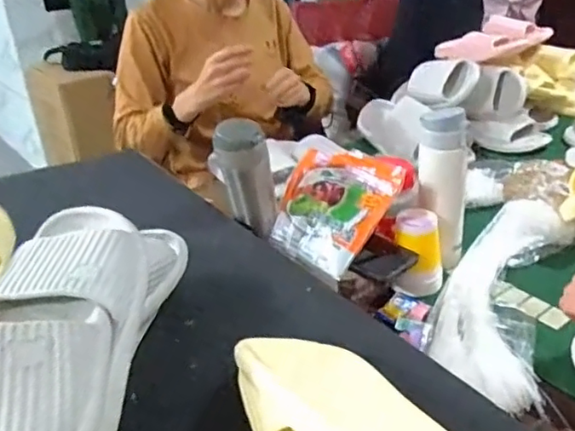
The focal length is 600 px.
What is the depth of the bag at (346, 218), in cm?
79.3
